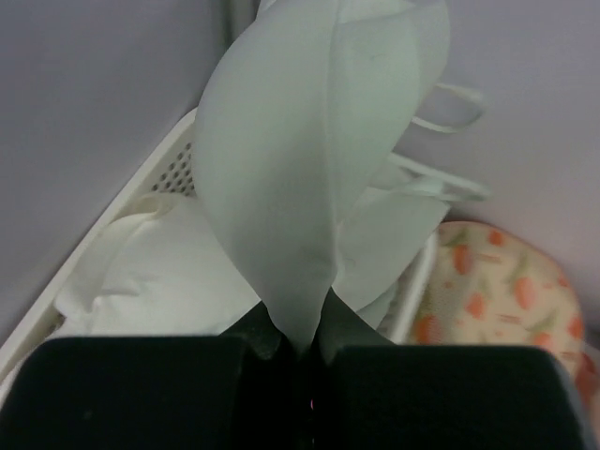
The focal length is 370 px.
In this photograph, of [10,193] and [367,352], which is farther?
[10,193]

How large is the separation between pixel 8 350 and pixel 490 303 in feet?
1.12

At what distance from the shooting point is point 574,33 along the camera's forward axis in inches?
7.14

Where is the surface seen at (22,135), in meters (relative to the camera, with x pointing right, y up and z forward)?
(-0.128, 0.042, 0.165)

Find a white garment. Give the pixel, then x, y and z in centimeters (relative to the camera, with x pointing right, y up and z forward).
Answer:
[301, 170], at (-0.1, 1.5, 10.0)

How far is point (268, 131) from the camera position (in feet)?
0.33

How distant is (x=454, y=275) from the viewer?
29.4cm

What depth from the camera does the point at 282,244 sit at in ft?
0.33

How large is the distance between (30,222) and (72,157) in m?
0.04

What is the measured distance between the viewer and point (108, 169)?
0.779 ft

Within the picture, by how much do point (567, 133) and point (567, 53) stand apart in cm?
5.6

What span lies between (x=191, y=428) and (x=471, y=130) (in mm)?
287

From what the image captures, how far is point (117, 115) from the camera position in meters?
0.22

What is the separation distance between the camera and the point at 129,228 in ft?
0.82

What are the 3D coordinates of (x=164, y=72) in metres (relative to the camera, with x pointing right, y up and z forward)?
(-0.090, 0.099, 0.233)

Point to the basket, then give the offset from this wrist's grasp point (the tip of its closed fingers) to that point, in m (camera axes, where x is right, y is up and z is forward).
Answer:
(112,215), offset (-0.134, 0.027, 0.109)

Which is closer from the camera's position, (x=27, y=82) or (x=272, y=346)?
(x=272, y=346)

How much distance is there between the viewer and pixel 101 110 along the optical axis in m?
0.20

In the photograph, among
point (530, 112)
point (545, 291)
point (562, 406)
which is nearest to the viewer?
point (562, 406)
